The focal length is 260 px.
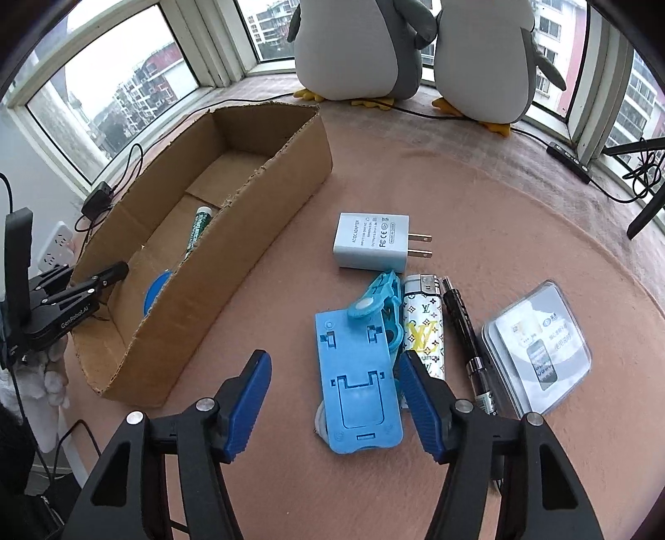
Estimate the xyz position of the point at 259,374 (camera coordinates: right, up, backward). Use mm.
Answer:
(-30, -35, -98)

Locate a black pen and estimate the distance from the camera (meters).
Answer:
[466, 332], 0.133 meters

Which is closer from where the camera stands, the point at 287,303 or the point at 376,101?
the point at 287,303

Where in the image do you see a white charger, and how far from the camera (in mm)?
(371, 240), 157 mm

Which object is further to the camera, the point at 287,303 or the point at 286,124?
the point at 286,124

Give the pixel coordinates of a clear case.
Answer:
[536,344]

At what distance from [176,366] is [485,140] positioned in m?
0.37

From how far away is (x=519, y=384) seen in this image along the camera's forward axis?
0.346 feet

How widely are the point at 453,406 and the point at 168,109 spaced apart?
0.72 meters

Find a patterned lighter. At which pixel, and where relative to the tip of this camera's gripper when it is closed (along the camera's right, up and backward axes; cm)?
(424, 328), offset (4.9, 1.4, -0.5)

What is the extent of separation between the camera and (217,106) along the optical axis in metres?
0.38

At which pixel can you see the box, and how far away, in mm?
[232,232], 146 mm

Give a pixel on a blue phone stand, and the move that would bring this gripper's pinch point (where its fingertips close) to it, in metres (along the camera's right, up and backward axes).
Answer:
[357,374], offset (0.011, -0.007, 0.004)

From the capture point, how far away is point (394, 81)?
0.23 metres

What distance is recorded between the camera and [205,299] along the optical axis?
0.15 m

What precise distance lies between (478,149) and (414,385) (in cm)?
25.3

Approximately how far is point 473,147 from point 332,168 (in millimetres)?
157

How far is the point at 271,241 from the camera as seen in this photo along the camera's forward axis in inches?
7.52

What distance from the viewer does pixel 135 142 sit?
37.5 centimetres

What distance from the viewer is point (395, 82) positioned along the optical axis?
0.23 m

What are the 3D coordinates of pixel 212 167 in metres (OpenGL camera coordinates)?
(-0.145, 0.144, -0.257)

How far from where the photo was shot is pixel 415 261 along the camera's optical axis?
0.17 m

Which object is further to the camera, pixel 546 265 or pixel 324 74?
pixel 324 74
